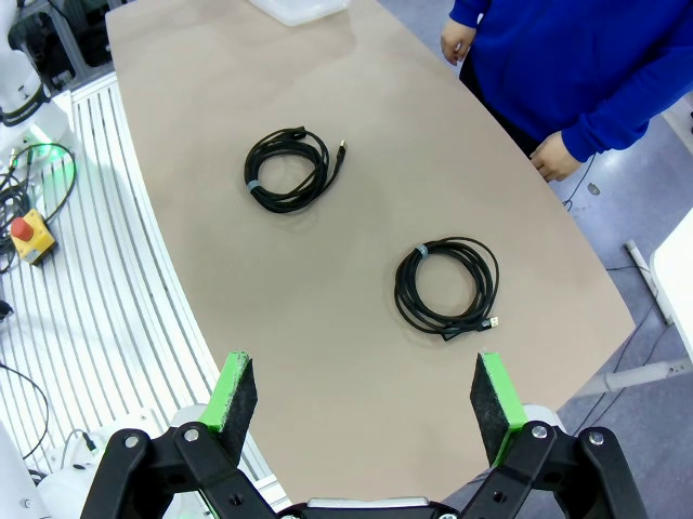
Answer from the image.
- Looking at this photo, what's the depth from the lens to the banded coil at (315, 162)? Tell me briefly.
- The depth is 56.2 centimeters.
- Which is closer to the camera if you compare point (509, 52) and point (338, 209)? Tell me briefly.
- Point (338, 209) is closer.
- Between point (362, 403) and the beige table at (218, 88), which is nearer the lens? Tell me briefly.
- I'd say point (362, 403).
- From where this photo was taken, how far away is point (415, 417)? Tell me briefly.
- The camera is 45.7 centimeters from point (415, 417).
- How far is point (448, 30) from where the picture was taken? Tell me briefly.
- Approximately 79.2 centimeters.
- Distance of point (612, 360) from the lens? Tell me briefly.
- Looks like 144.6 centimeters.
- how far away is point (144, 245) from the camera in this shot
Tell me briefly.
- I'd estimate 65.0 centimeters.
